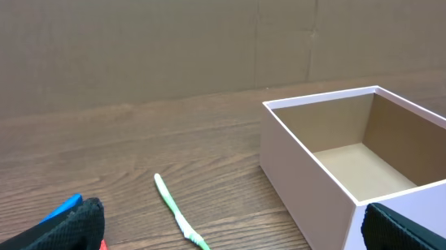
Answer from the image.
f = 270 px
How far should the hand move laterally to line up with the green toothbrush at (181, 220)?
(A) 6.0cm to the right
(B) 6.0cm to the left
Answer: B
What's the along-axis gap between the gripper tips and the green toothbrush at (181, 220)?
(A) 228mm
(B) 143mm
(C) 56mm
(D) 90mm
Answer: B
